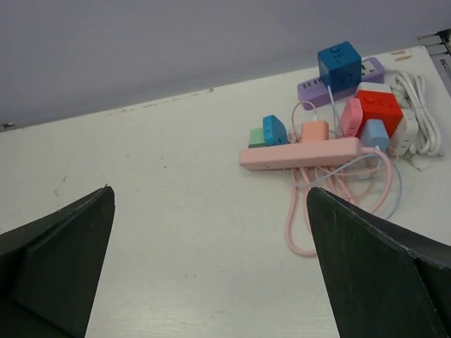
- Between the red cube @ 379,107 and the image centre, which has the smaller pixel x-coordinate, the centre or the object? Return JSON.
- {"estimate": "the centre"}
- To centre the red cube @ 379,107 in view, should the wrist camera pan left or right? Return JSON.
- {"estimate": "right"}
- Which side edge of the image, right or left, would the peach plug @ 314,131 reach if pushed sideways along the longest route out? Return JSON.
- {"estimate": "left"}
